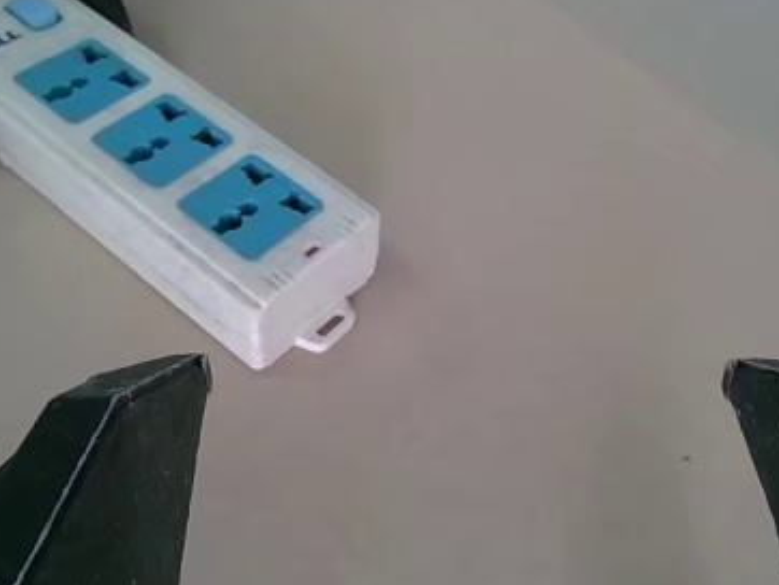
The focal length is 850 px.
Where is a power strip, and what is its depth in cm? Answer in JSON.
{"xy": [209, 207], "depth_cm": 26.5}
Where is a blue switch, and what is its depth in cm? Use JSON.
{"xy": [37, 13], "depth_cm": 30.5}
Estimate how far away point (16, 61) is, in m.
0.292
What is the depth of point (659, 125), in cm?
37.8
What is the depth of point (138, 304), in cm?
27.7
